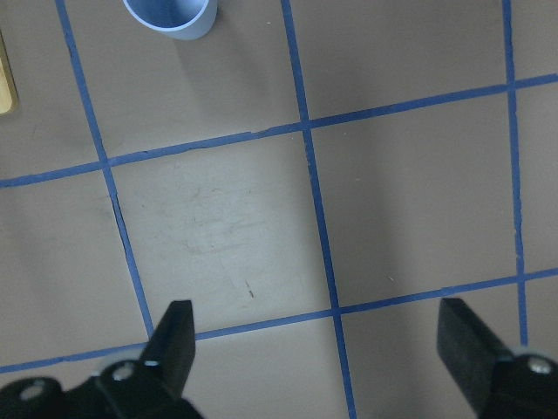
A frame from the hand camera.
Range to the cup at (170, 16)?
It's about 439mm away.

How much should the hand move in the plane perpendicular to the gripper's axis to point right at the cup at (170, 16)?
I'd say 144mm left and 183mm up.

